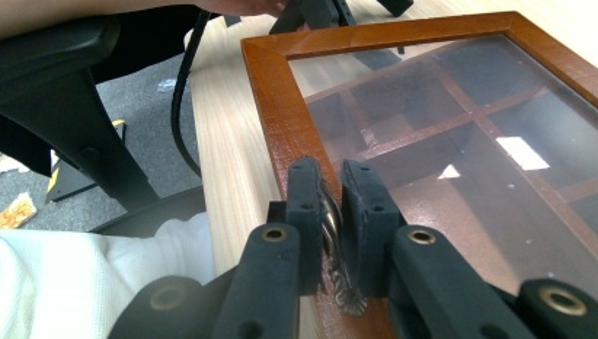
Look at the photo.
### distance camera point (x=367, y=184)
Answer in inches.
3.6

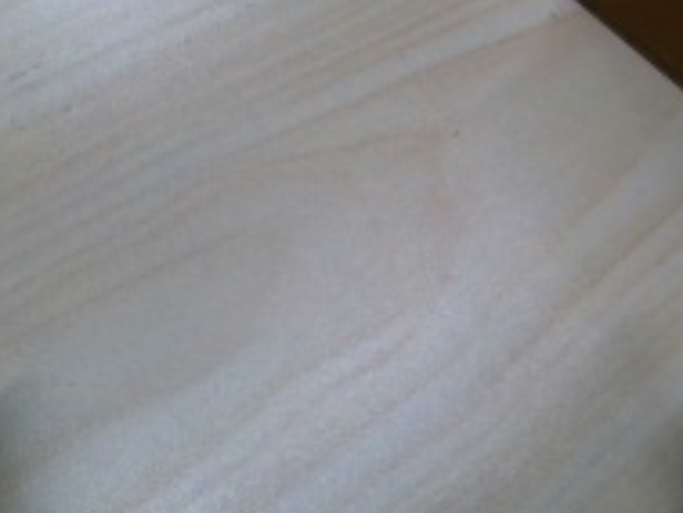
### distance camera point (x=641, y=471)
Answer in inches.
4.9

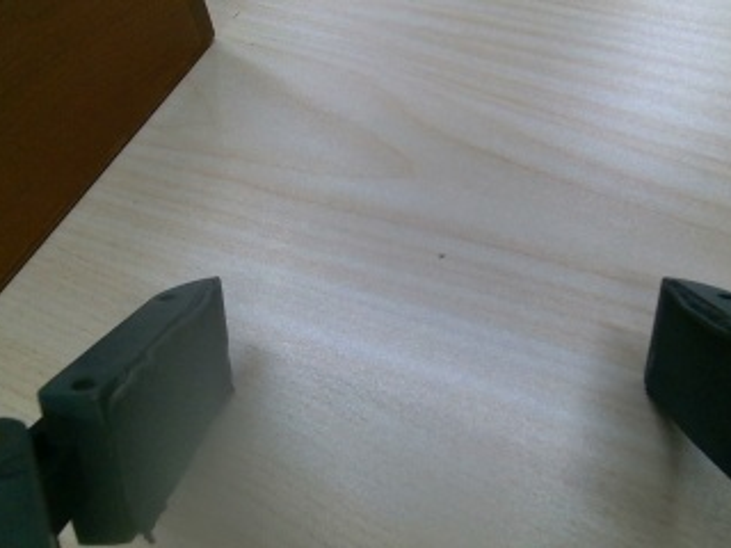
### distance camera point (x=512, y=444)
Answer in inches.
4.3

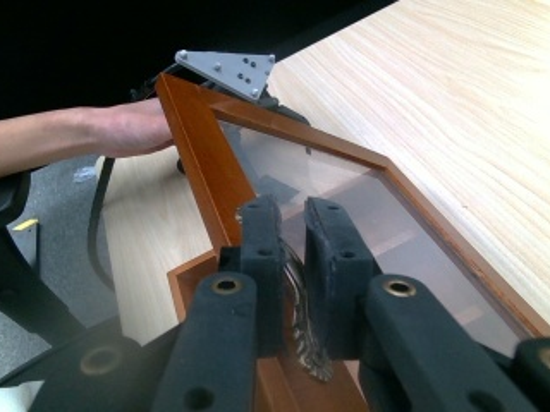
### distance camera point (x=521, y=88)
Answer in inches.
15.3

